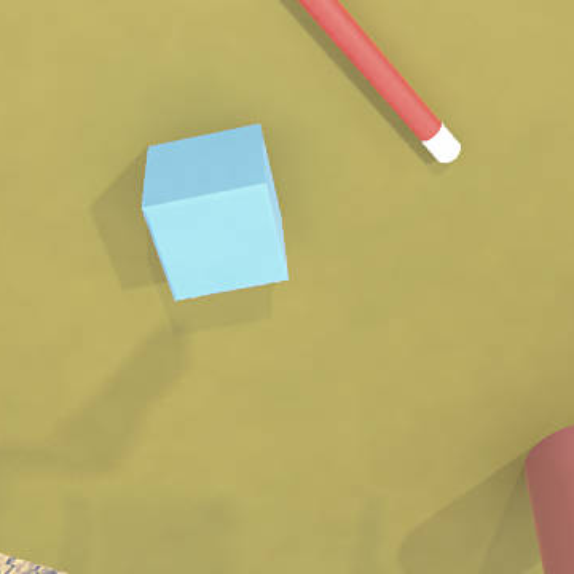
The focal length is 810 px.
fingertips to the point at (219, 29) along approach axis - 5.6 inches
fingertips to the block at (214, 212) along approach axis - 4.3 inches
fingertips to the pen at (383, 77) along approach axis - 5.4 inches
fingertips to the point at (437, 563) along approach axis - 5.9 inches
fingertips to the point at (526, 357) along approach axis - 5.9 inches
the pen at (383, 77) L/R of the jaws - right
the point at (526, 357) sideways distance from gripper - 3.9 inches to the right
hand lateral shift for the block at (214, 212) - 0.7 inches to the left
